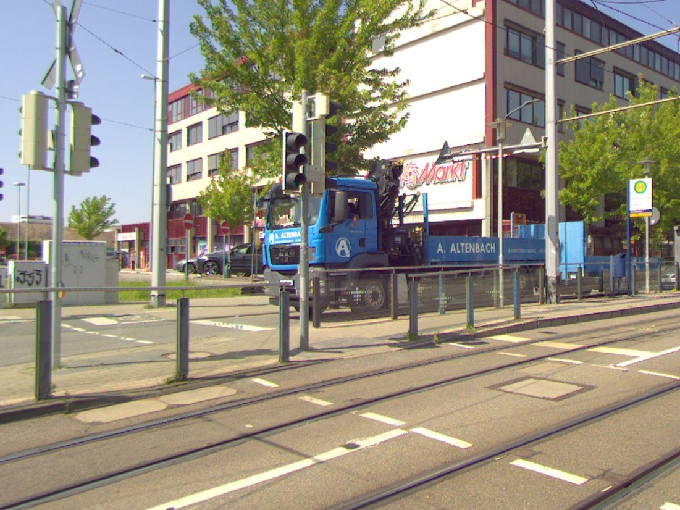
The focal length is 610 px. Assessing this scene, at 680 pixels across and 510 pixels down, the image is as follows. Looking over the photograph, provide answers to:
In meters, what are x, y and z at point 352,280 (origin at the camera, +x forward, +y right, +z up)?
(13.17, 0.29, -0.52)

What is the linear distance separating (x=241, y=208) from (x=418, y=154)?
1329 cm

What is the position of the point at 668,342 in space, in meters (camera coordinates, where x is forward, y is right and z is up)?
(8.96, 5.05, -1.31)

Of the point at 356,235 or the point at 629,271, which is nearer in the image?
the point at 356,235

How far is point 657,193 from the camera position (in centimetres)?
3112

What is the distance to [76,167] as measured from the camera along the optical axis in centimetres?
806

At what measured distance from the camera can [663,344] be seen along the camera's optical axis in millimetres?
8859

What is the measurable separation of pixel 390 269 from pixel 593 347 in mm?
4822

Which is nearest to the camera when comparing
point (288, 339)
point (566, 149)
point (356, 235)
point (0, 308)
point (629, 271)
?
point (288, 339)

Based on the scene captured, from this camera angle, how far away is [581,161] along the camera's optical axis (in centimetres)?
2767

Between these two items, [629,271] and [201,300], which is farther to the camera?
[629,271]

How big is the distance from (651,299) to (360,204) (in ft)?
26.4

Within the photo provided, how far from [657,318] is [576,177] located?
1663cm

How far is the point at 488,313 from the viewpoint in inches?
464

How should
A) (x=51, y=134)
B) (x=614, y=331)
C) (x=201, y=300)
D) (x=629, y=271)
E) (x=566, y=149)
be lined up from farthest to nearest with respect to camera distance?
(x=566, y=149) > (x=629, y=271) > (x=201, y=300) > (x=614, y=331) > (x=51, y=134)

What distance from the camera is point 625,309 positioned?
1398 cm

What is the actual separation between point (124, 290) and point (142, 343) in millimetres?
9716

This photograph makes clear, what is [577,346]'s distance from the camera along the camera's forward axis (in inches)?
346

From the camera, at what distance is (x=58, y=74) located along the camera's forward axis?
25.6 ft

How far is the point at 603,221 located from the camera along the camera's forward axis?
3764 centimetres

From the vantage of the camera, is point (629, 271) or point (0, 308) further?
point (629, 271)

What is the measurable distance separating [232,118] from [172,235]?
1929cm

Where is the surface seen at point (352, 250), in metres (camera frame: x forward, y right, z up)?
(13.24, 0.29, 0.08)
